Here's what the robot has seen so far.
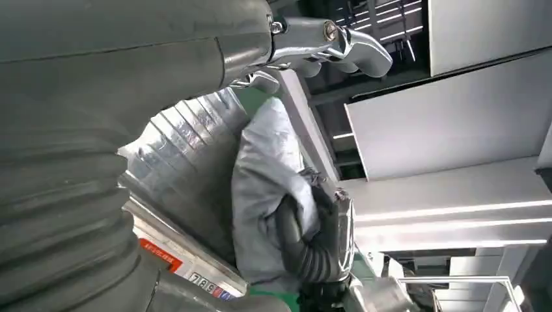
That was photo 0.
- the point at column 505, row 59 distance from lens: 2.00 m
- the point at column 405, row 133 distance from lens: 2.50 m
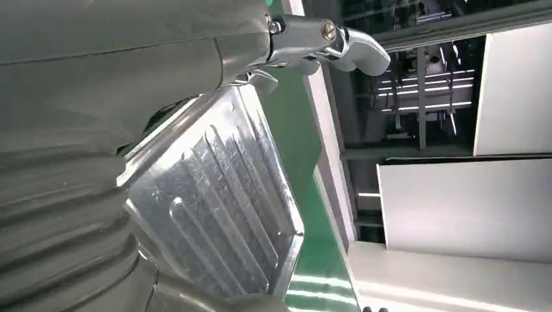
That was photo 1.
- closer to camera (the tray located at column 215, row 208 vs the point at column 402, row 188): the tray located at column 215, row 208
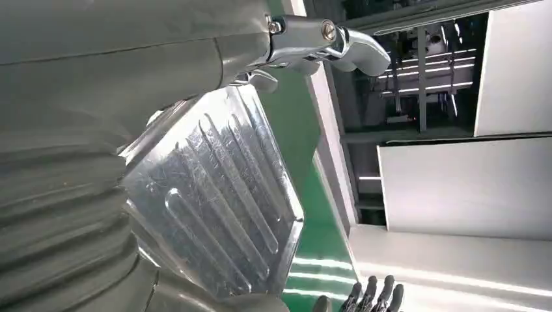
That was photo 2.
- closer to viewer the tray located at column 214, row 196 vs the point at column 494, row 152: the tray located at column 214, row 196
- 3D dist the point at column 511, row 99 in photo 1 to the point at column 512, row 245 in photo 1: 1.19 m
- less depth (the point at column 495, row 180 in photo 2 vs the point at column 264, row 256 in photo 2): the point at column 264, row 256 in photo 2
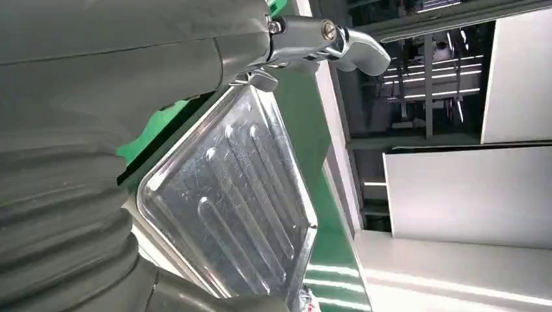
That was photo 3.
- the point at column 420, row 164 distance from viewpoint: 2.33 m
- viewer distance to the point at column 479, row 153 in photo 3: 2.11 m
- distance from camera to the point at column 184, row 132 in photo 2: 0.24 m
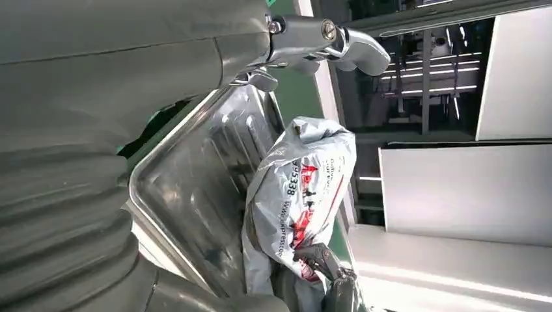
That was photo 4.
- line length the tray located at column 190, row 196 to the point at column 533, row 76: 2.38 m
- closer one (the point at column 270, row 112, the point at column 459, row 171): the point at column 270, row 112
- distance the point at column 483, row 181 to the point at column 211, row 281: 2.55 m
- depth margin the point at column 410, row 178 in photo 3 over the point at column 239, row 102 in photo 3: 2.12 m
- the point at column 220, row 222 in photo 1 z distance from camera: 0.28 m
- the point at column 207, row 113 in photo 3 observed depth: 0.25 m
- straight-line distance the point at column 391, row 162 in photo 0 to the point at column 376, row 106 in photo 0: 0.60 m
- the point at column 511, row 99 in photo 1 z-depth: 1.87 m
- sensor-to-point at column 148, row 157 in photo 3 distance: 0.21 m
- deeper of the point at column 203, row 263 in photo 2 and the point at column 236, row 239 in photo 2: the point at column 236, row 239 in photo 2
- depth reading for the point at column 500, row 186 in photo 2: 2.15 m
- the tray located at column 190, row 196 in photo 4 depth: 0.23 m
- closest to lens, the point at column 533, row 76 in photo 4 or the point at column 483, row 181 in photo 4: the point at column 533, row 76 in photo 4
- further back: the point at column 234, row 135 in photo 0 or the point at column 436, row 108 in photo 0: the point at column 436, row 108 in photo 0
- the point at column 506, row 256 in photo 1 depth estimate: 2.27 m
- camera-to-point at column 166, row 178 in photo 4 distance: 0.21 m
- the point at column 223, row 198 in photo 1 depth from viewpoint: 0.29 m
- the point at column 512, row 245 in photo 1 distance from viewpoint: 2.21 m
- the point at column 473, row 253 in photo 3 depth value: 2.36 m
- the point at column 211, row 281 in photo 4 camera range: 0.26 m
